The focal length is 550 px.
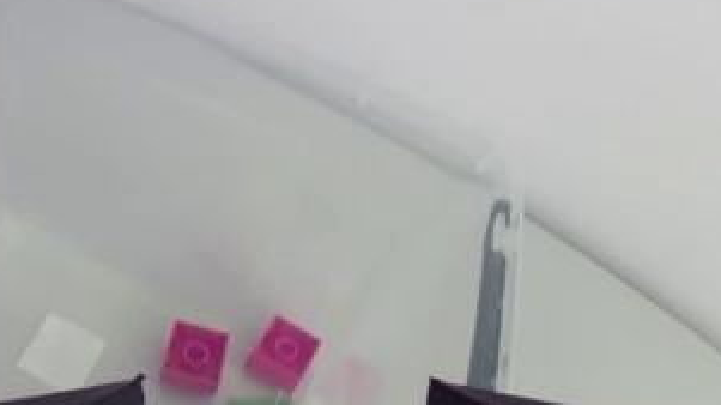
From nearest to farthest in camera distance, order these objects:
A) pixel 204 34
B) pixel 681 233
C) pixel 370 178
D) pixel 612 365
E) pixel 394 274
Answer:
pixel 204 34 → pixel 370 178 → pixel 394 274 → pixel 612 365 → pixel 681 233

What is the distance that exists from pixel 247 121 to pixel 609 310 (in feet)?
1.277

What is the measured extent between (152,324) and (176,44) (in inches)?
6.53

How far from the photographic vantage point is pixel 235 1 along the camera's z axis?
48.1 cm

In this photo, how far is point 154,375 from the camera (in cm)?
27.8

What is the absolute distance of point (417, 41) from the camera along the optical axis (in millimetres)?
455

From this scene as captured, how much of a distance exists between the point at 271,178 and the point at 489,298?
11.9cm

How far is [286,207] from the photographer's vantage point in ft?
0.862

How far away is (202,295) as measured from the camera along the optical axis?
310 millimetres

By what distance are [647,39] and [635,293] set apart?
25.6 cm

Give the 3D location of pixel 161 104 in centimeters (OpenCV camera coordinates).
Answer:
(-9.2, -4.8, 24.1)

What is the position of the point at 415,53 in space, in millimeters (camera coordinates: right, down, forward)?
(50, -130, 463)

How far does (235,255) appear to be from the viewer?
288 mm

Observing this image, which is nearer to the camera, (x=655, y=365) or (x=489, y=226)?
(x=489, y=226)

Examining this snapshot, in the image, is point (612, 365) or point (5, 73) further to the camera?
point (612, 365)

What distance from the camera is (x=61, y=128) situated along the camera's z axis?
0.848ft

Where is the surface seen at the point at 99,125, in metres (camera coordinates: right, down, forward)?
(-0.132, -0.042, 0.254)

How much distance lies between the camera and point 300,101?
230 mm

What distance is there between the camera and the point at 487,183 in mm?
218

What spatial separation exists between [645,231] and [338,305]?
35.1 cm

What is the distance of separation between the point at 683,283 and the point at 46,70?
23.01 inches

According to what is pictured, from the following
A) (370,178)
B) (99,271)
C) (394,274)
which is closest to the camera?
(370,178)

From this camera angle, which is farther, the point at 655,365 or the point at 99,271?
the point at 655,365
